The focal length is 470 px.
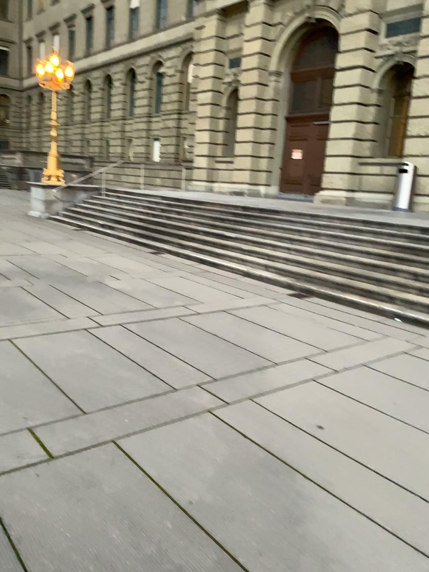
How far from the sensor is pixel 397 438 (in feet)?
10.7

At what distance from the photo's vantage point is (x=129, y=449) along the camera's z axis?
9.22ft

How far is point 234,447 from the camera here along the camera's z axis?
9.65 feet

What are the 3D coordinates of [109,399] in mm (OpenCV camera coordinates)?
(-751, 867, 3418)

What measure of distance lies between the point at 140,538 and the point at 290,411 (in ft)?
5.46

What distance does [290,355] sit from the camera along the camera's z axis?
4715 millimetres

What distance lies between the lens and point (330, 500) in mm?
2498

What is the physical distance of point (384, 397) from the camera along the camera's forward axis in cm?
389

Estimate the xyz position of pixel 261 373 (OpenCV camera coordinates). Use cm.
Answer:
(42, 82, 418)

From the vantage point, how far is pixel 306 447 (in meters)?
3.02

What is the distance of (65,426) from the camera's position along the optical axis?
3002 millimetres

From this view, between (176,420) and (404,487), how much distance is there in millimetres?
1451

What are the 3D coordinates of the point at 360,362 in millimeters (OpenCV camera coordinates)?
(1445, 814, 4691)

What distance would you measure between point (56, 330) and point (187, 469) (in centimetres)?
260

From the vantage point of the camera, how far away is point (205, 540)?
2.13 metres

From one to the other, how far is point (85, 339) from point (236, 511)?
107 inches

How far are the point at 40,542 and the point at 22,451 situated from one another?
2.54 ft
